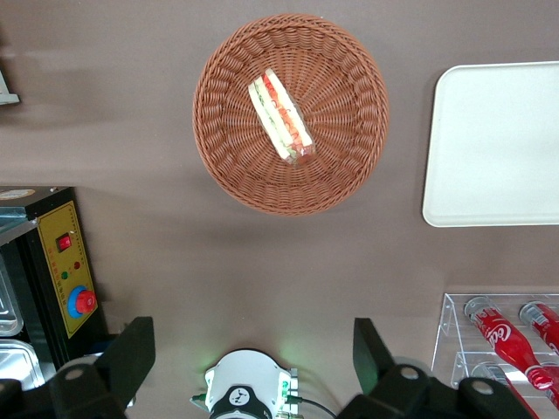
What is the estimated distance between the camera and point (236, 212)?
0.621m

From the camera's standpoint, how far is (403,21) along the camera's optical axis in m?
0.503

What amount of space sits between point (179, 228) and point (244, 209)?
0.130 meters

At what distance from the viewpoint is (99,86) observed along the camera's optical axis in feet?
1.820

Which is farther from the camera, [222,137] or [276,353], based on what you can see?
[276,353]

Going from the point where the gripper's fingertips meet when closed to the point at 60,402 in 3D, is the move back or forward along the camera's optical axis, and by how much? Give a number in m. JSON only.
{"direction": "back", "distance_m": 0.072}

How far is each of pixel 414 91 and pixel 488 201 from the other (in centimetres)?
23.7

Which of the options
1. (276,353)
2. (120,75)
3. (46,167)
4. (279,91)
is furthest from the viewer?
(276,353)

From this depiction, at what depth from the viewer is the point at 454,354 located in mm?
709

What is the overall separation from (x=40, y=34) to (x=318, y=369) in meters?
0.803

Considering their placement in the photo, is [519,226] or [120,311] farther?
[120,311]

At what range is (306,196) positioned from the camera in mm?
572

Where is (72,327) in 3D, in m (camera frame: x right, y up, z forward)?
(-0.374, -0.203, 0.600)

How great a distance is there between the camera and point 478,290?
25.80 inches

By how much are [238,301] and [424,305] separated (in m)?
0.373

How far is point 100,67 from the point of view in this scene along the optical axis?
544 millimetres

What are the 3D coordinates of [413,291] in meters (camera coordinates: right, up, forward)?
(0.258, -0.151, 0.662)

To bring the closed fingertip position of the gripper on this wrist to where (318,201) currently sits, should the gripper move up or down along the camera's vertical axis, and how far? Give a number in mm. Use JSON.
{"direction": "up", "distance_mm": 74}

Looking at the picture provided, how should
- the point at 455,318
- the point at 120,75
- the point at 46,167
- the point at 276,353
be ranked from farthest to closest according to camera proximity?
1. the point at 276,353
2. the point at 455,318
3. the point at 46,167
4. the point at 120,75

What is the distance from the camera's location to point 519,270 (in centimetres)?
63.7

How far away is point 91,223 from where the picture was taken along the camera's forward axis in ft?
2.102

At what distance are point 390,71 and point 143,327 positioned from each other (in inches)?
20.69

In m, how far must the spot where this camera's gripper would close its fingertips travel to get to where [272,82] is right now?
0.406

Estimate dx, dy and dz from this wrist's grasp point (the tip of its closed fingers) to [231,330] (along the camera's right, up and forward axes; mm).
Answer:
(-95, -193, 551)

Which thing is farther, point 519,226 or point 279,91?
point 519,226

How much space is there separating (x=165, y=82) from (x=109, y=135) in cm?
13.8

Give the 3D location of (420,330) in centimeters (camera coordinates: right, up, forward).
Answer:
(28.5, -23.9, 69.3)
